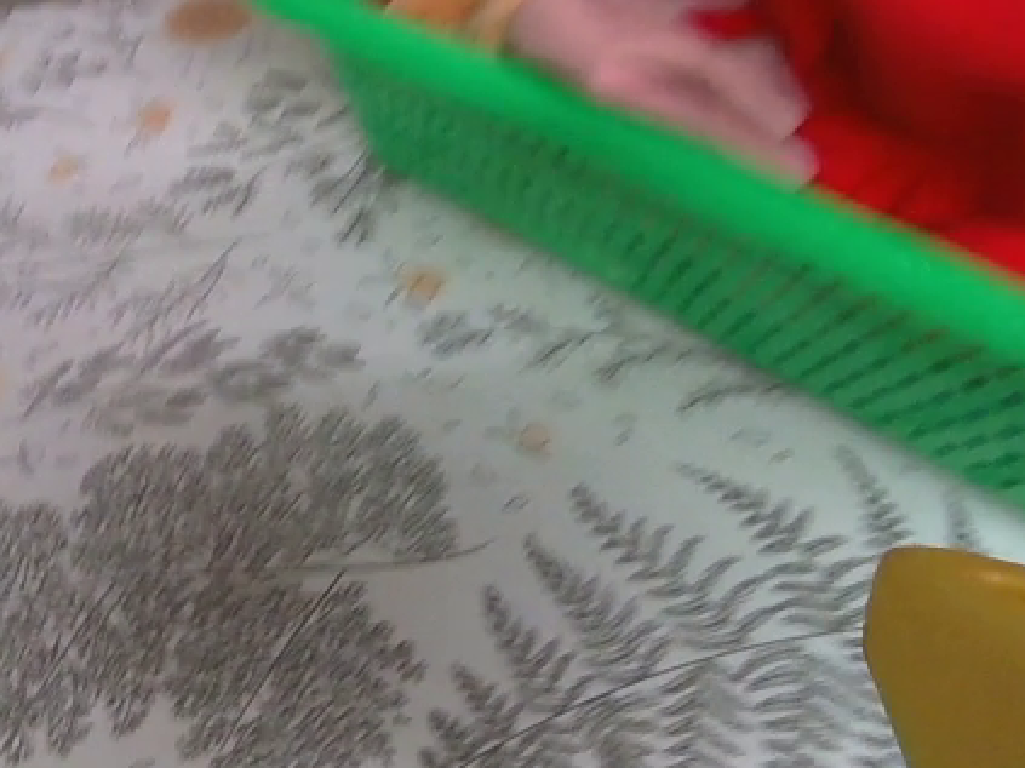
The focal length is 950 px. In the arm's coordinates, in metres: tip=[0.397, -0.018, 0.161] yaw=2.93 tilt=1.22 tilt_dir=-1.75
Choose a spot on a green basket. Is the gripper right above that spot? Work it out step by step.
Green basket: pixel (1011, 386)
Where the gripper would land: below the image
Error right in the image ≈ 0.125 m
Error up in the image ≈ 0.077 m
Image right, in the arm's axes = (cos(yaw), sin(yaw)) = (cos(2.93), sin(2.93)) = (-0.978, 0.210)
Image up, in the arm's axes = (-sin(yaw), cos(yaw)) = (-0.210, -0.978)
Move = error right × image right + error up × image up = 0.125 × (-0.978, 0.210) + 0.077 × (-0.210, -0.978) = (-0.138, -0.049) m
Goal = tip + move = (0.397, -0.018) + (-0.138, -0.049) = (0.259, -0.067) m
Length of the move = √((-0.138)² + (-0.049)²) = 0.146 m
Lined up (within 0.02 m)? 0.146 ≥ 0.02, so no
